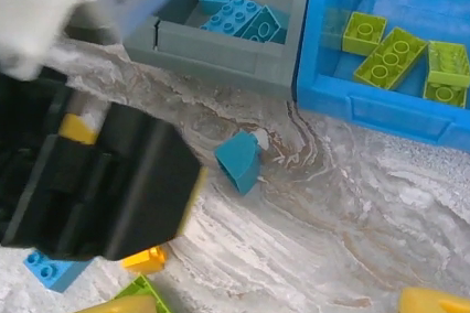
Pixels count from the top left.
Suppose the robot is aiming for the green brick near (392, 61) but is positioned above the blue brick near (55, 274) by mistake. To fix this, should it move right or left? right
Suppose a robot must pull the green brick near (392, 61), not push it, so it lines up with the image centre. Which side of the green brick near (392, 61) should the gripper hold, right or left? left
